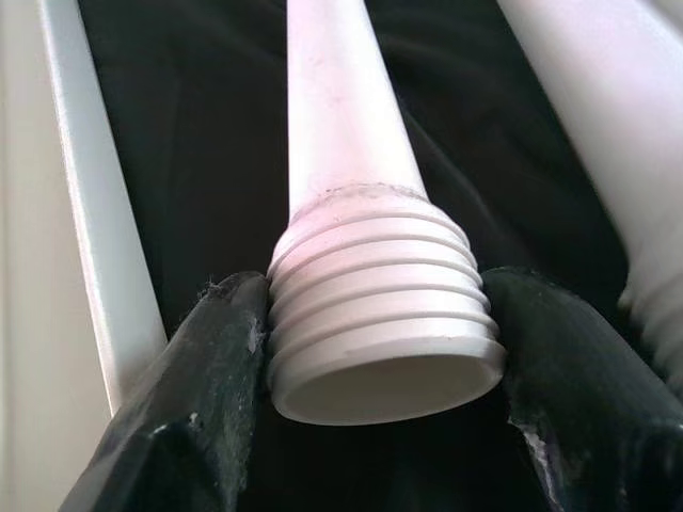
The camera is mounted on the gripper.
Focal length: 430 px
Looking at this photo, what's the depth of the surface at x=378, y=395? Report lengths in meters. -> 0.086
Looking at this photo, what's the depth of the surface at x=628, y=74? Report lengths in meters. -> 0.120
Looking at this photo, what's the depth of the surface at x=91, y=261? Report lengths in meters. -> 0.099
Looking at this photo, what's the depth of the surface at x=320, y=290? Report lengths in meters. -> 0.076
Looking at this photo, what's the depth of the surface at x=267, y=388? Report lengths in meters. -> 0.080
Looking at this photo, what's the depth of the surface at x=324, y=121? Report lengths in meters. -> 0.108
